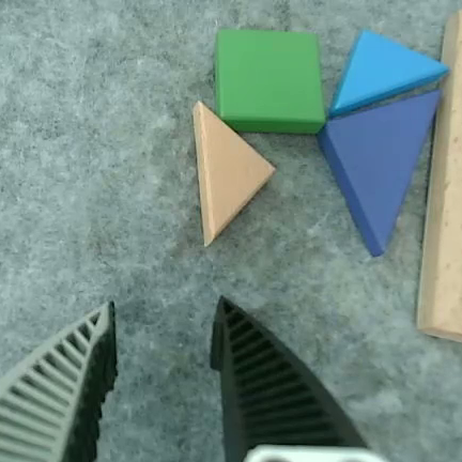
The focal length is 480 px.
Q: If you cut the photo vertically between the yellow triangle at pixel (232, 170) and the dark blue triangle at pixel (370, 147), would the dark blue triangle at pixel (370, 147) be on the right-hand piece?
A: yes
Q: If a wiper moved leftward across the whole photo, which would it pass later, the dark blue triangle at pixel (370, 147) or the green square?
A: the green square
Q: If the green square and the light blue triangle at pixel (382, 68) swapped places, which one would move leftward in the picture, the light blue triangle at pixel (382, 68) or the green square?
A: the light blue triangle
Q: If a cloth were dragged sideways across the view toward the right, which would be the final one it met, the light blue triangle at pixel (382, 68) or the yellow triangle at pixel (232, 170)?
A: the light blue triangle
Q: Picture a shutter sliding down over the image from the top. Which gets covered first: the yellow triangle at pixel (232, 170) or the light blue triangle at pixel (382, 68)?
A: the light blue triangle
